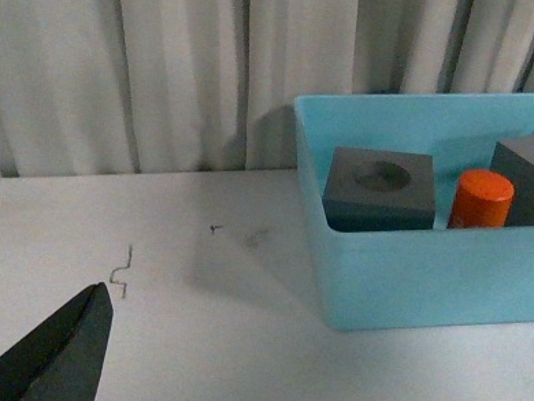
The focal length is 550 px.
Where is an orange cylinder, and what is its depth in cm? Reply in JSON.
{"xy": [484, 195], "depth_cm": 45.0}
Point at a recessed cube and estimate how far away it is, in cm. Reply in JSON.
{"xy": [379, 190], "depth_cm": 46.8}
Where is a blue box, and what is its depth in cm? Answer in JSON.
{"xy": [384, 279], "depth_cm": 40.0}
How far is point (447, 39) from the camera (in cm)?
57.9
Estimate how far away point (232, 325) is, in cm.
44.2
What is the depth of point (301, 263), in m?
0.51
